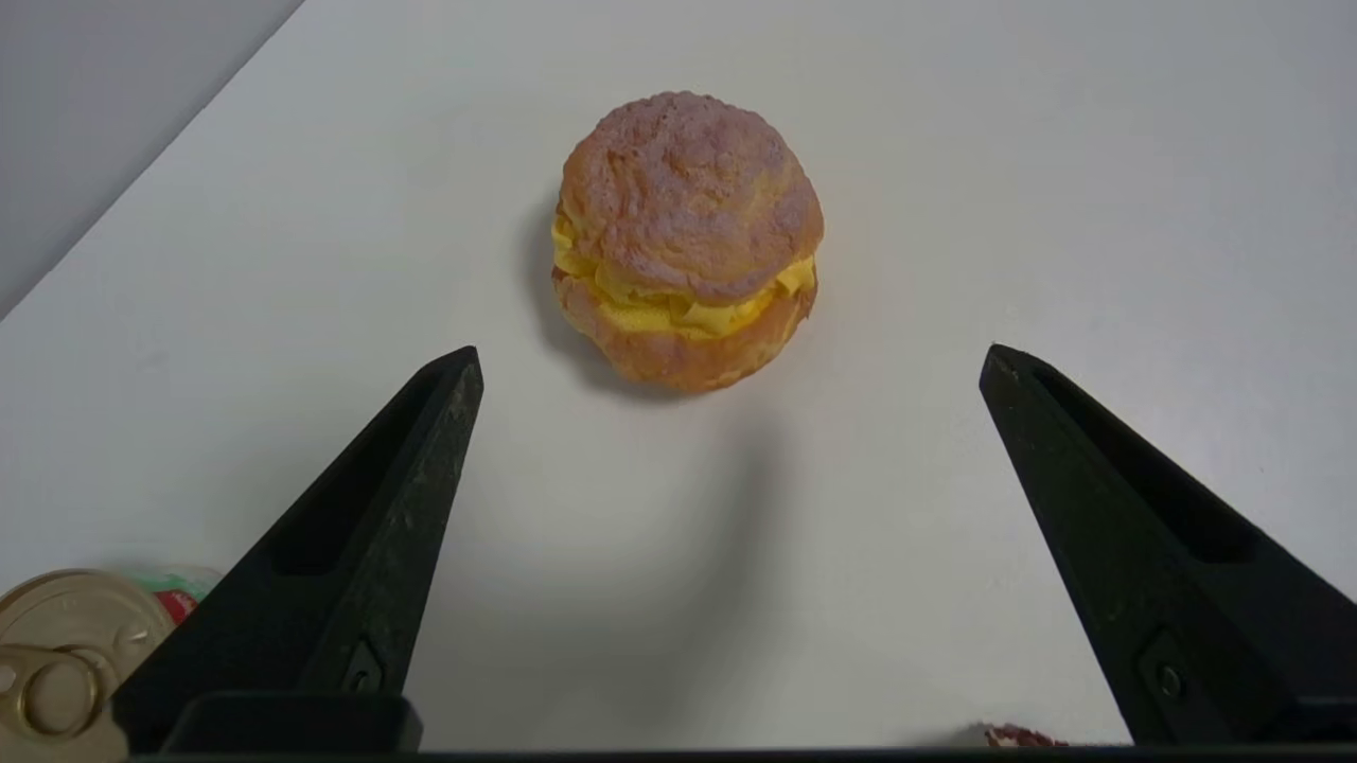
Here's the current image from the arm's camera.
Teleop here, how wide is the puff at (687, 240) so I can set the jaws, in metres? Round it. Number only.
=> 0.07
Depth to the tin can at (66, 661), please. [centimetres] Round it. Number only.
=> 18
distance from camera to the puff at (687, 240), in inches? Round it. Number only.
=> 6
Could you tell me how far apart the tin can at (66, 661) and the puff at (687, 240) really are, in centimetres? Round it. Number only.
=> 20
